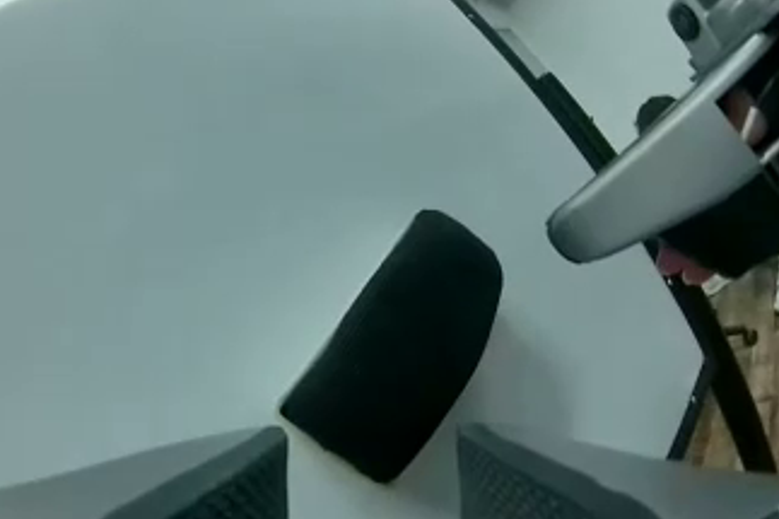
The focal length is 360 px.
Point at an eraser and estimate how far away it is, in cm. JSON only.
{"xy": [396, 346], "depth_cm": 12.8}
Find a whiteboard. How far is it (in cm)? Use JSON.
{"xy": [42, 187], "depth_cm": 12.8}
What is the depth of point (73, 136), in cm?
14.1
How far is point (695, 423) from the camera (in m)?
0.22
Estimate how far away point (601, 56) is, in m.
2.50
